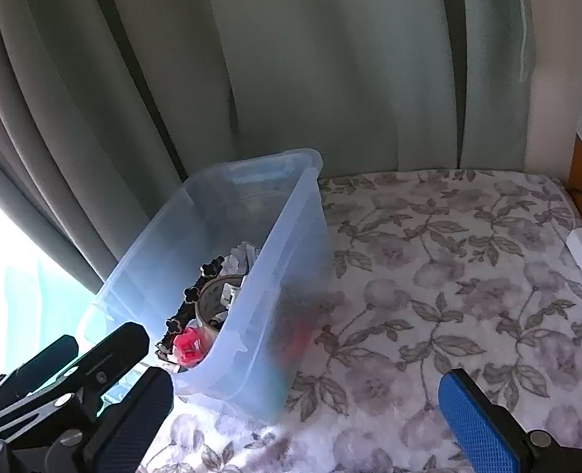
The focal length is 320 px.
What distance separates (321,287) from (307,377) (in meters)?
0.12

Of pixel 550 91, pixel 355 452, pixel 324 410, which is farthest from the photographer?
pixel 550 91

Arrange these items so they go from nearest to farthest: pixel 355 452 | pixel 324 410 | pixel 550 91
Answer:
pixel 355 452, pixel 324 410, pixel 550 91

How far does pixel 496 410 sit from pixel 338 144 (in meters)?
0.55

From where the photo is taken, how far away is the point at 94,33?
36.1 cm

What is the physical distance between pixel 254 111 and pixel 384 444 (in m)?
0.54

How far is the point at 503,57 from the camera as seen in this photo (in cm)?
34.6

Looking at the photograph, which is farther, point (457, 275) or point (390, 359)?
point (457, 275)

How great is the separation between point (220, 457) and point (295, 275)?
0.721 feet

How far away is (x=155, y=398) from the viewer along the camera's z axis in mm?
86

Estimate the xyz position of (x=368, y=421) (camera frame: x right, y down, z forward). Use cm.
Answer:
(7.7, 18.3, 27.8)

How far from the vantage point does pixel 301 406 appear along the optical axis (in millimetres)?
318

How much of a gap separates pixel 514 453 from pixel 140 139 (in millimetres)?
570

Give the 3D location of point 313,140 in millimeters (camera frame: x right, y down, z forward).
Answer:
(40, -177, 576)

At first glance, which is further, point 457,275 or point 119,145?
point 119,145

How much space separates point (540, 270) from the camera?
1.090 feet

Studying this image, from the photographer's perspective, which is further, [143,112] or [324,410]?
[143,112]

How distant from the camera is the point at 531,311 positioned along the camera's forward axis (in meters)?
0.30

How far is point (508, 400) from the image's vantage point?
23.8 centimetres

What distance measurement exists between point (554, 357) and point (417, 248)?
0.25 meters

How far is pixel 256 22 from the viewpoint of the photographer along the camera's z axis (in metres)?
0.42

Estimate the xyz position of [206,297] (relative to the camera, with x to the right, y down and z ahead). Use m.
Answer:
(-0.084, 0.059, 0.311)

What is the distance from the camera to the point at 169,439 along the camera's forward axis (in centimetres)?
32.8
